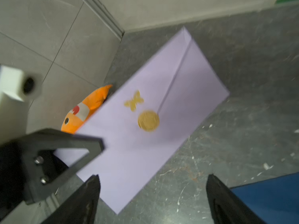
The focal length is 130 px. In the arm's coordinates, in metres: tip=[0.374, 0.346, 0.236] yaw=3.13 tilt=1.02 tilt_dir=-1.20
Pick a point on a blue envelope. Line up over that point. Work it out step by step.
Blue envelope: at (281, 200)
Going straight down, the gripper lands at: (213, 177)
Error right in the picture ≈ 0.095 m
Error up in the picture ≈ -0.028 m
Picture right, in the arm's axes = (cos(yaw), sin(yaw)) = (cos(3.13), sin(3.13)) = (-1.000, 0.012)
Picture up, in the arm's axes = (-sin(yaw), cos(yaw)) = (-0.012, -1.000)
Move = error right × picture right + error up × picture up = 0.095 × (-1.000, 0.012) + (-0.028) × (-0.012, -1.000) = (-0.095, 0.029) m
New position = tip + move = (0.374, 0.346) + (-0.095, 0.029) = (0.279, 0.375) m
Distance to move = √((-0.095)² + 0.029²) = 0.099 m
Lined up to begin with (within 0.02 m)? 0.099 ≥ 0.02, so no
